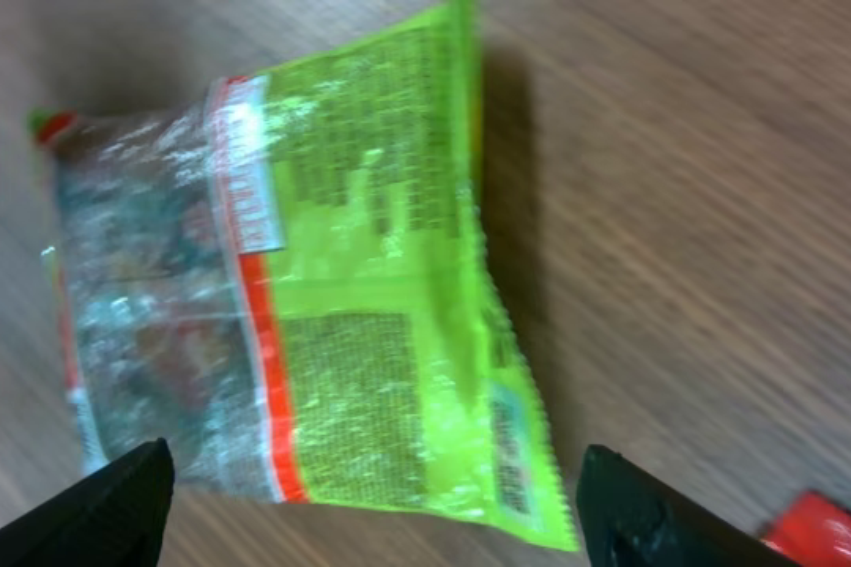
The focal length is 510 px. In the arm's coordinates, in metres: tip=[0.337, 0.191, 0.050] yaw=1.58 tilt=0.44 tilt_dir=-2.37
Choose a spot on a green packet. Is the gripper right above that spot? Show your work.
Green packet: at (287, 331)
Going straight down, the gripper lands at: (422, 400)
Offset right in the picture ≈ -0.038 m
Offset up in the picture ≈ 0.016 m
Picture right, in the arm's axes = (cos(yaw), sin(yaw)) = (cos(1.58), sin(1.58)) = (-0.009, 1.000)
Picture up, in the arm's axes = (-sin(yaw), cos(yaw)) = (-1.000, -0.009)
Move = offset right × picture right + offset up × picture up = -0.038 × (-0.009, 1.000) + 0.016 × (-1.000, -0.009) = (-0.016, -0.038) m
Target = tip + move = (0.337, 0.191) + (-0.016, -0.038) = (0.321, 0.153) m
Distance to move = √((-0.016)² + (-0.038)²) = 0.041 m
Lined up (within 0.02 m)? 0.041 ≥ 0.02, so no
